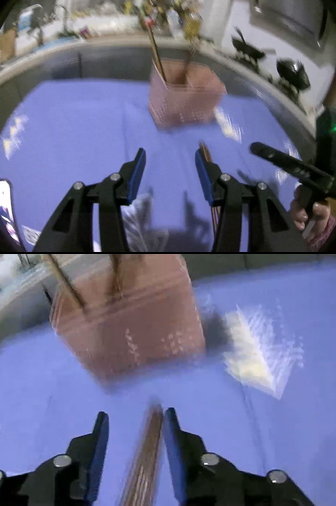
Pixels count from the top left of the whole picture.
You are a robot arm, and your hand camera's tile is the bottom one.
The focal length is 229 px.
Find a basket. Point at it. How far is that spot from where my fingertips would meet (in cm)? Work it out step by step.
Where the fingertips would meet: at (138, 425), depth: about 12.9 cm
Basket: at (131, 323), depth: about 24.5 cm
Forward = object depth - fingertip depth = 24.5 - 12.9 = 11.6 cm
Right of the fingertips: about -0.7 cm
Down from the fingertips: about -7.8 cm
Straight-line distance = sqrt(forward^2 + right^2 + down^2) = sqrt(11.6^2 + (-0.7)^2 + (-7.8)^2) = 14.0 cm
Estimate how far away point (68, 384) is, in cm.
33.7
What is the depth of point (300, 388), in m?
0.18
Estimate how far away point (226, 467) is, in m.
0.07
